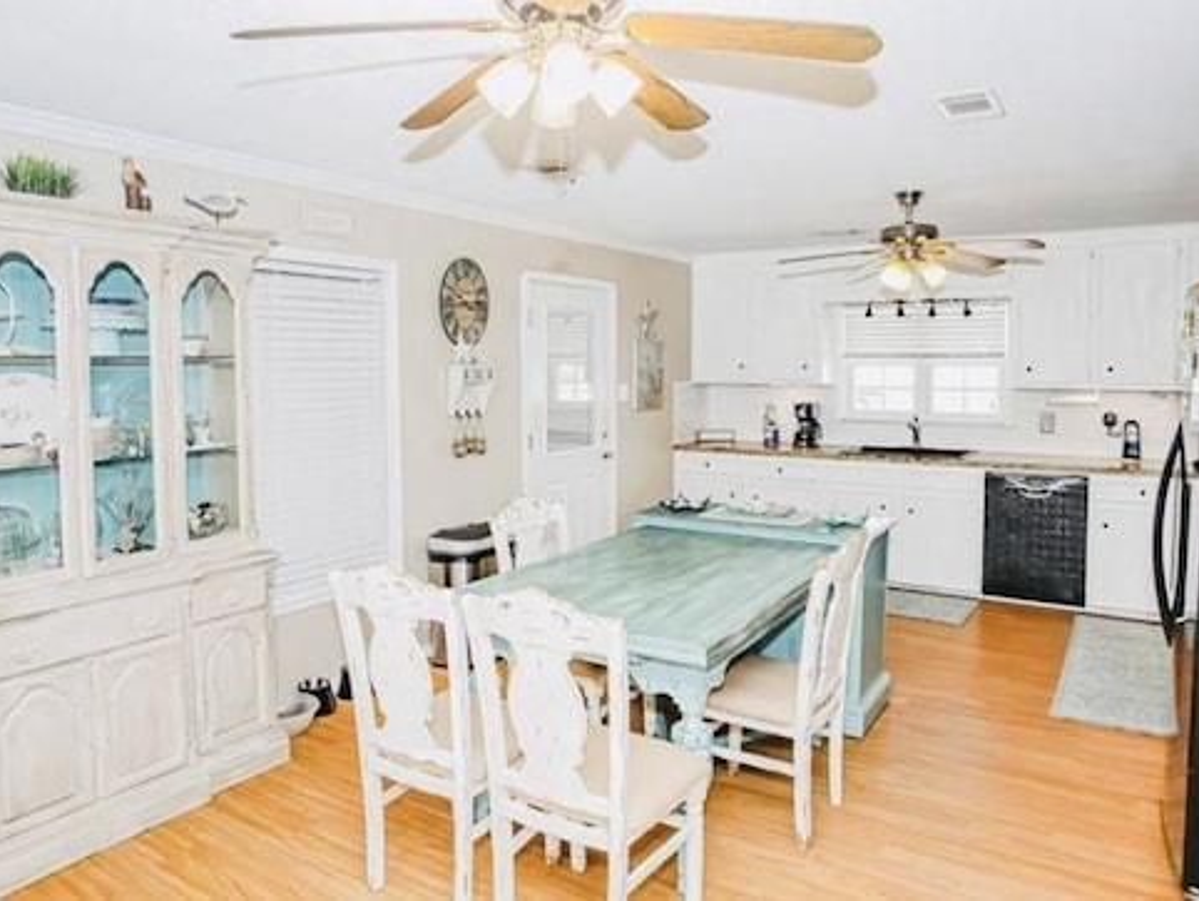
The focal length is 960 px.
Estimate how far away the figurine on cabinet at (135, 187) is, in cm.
326.0
